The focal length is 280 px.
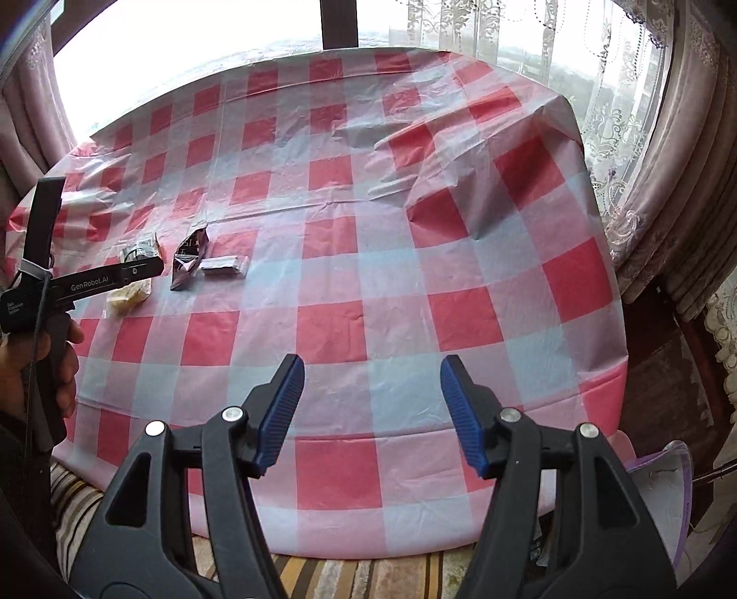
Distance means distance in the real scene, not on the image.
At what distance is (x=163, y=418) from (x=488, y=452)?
24.6 cm

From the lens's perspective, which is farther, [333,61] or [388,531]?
[333,61]

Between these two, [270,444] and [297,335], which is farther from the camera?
[297,335]

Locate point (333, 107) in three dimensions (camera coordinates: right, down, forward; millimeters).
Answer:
(-60, -277, 374)

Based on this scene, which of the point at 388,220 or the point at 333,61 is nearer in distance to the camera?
the point at 388,220

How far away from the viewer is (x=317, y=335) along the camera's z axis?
0.224 metres

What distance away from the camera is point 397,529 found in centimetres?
13.1

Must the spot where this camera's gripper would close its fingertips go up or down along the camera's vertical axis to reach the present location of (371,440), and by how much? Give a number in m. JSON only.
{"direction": "down", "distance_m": 0.068}

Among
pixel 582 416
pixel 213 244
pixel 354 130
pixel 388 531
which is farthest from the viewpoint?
pixel 354 130

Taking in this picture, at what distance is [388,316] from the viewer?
0.234 meters

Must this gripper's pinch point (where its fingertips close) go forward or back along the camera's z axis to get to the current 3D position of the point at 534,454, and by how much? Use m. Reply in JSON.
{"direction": "back", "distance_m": 0.073}

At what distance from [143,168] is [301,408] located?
526 millimetres

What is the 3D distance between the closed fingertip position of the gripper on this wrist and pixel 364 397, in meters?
0.077

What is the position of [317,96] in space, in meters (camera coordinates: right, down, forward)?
(-0.087, -0.304, 0.375)

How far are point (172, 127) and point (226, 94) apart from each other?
0.413 feet

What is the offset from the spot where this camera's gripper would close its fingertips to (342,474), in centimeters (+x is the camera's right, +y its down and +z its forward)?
(-2.1, 8.9, 3.0)

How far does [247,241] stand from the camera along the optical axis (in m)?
0.295

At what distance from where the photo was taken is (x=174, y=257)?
0.857 ft

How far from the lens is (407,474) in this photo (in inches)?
6.22

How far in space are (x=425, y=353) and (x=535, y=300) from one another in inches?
4.31

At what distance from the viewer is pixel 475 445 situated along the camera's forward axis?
7.2cm

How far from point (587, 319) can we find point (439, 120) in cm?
26.3

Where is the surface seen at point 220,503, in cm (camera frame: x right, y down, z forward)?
(-3.4, 4.9, 4.3)

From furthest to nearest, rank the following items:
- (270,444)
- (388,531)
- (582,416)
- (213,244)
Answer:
(213,244) > (582,416) > (388,531) > (270,444)

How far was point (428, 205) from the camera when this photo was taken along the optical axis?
288 mm

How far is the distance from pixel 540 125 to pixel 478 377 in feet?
0.748

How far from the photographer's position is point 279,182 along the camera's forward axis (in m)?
0.346
